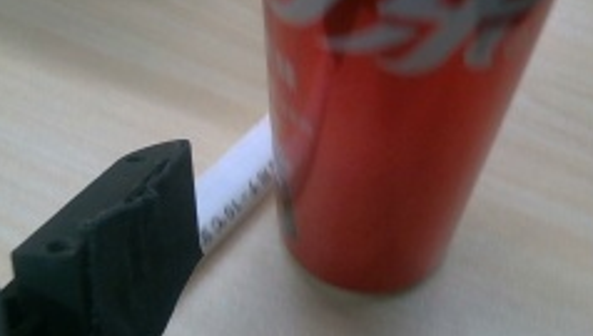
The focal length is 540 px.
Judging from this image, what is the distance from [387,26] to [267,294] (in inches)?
4.19

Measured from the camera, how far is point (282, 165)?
0.443 ft

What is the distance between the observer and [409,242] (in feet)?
0.458

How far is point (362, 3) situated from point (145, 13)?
18.2 cm

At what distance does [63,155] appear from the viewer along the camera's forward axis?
0.647ft

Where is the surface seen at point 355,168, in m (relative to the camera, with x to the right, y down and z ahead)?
(0.013, 0.000, 0.114)

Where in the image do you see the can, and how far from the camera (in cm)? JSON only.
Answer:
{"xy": [414, 53], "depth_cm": 8.6}

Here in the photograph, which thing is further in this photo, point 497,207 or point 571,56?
point 571,56

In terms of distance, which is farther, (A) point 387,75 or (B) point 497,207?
(B) point 497,207

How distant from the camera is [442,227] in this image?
0.462ft

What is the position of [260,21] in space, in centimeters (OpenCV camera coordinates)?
(-1.6, -6.5, 23.9)

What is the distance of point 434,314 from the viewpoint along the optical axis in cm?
16.3

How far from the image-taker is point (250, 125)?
20.5 cm

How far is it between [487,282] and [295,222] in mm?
67

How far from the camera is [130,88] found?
216 millimetres

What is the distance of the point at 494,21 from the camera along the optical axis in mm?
81

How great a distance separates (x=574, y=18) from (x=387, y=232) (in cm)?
17.9

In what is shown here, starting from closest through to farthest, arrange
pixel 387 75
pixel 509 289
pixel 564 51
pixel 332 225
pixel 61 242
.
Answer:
pixel 61 242, pixel 387 75, pixel 332 225, pixel 509 289, pixel 564 51
